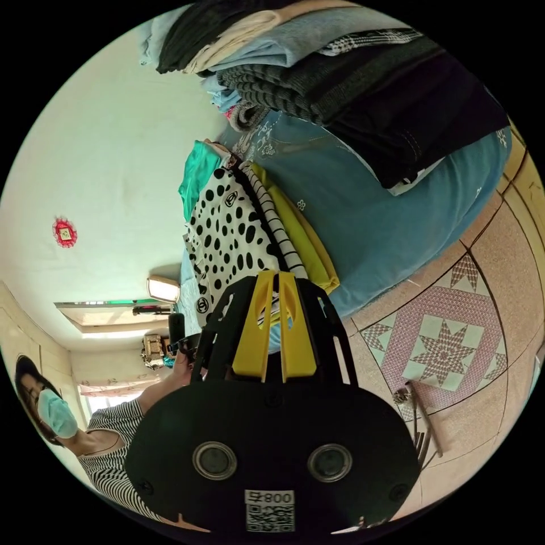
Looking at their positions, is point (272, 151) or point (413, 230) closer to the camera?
point (413, 230)

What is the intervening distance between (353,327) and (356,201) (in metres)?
0.786

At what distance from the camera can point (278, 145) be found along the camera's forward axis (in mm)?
363

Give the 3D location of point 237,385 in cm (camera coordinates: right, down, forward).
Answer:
(-1.3, 3.9, 4.9)

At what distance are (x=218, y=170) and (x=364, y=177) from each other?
321mm

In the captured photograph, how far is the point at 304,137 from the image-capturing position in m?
0.295

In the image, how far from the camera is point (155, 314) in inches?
78.47

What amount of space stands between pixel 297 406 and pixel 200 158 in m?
0.841

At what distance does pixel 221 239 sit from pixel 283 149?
0.974 ft

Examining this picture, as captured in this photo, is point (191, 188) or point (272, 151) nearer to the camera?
point (272, 151)

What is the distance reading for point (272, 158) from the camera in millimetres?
381

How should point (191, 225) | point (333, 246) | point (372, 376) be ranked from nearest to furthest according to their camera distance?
point (333, 246), point (191, 225), point (372, 376)

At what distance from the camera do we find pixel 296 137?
31.3cm

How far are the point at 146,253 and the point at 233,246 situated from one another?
1.541m

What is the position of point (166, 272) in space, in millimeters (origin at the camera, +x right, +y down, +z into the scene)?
(-1291, -61, 1645)

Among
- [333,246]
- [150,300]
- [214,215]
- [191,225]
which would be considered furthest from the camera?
[150,300]

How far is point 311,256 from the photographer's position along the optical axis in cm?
25.1

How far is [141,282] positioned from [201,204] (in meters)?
1.880

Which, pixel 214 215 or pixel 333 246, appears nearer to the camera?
pixel 333 246

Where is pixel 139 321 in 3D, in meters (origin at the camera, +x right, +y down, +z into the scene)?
(-2.654, 0.844, 2.395)

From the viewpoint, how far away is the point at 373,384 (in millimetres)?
718

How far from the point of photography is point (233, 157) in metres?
0.475

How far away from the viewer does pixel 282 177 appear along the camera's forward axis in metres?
0.351
